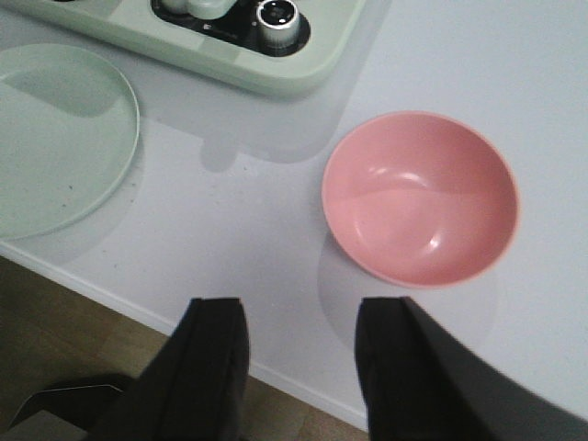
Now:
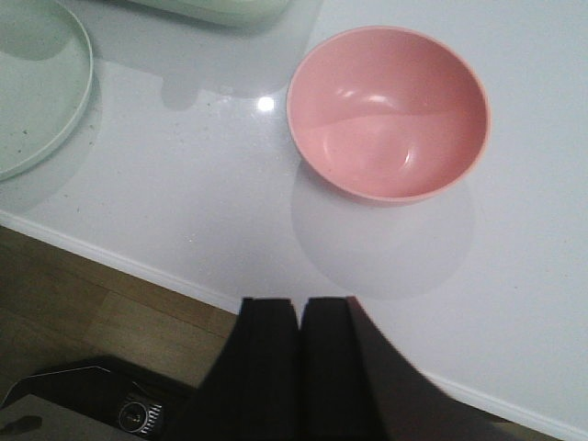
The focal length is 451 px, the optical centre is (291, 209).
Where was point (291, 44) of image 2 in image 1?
[327, 112]
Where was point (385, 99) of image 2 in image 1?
[416, 177]
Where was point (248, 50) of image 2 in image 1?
[285, 115]
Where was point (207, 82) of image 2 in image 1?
[244, 145]
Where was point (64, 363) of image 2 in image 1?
[78, 378]
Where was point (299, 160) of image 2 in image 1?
[327, 230]
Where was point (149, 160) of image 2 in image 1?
[185, 220]
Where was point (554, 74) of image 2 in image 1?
[584, 157]
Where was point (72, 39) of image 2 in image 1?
[119, 98]
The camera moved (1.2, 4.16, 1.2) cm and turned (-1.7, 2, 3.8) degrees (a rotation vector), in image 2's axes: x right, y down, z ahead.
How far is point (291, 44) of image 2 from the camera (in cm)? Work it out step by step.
Match in image 1: (327, 112)
Lens distortion: small
Corrected for the turn = (327, 112) rotated by (1.7, -2, -3.8) degrees = (304, 96)
Disparity in y = 96 - 44 = 52 px
Pixels from centre = 96 - 209 = -113 px
Depth = (focal length · move down - pixels from centre · move ahead) / disparity = (451 · 4.16 - (-113) · 1.2) / 52 = (1876.16 - (-135.6)) / 52 = 2011.76 / 52 = 38.7 cm
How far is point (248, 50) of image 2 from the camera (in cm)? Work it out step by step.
Match in image 1: (285, 115)
Lens distortion: small
Corrected for the turn = (285, 115) rotated by (1.7, -2, -3.8) degrees = (262, 102)
Disparity in y = 102 - 50 = 52 px
Pixels from centre = 102 - 209 = -107 px
Depth = (focal length · move down - pixels from centre · move ahead) / disparity = (451 · 4.16 - (-107) · 1.2) / 52 = (1876.16 - (-128.4)) / 52 = 2004.56 / 52 = 38.5 cm
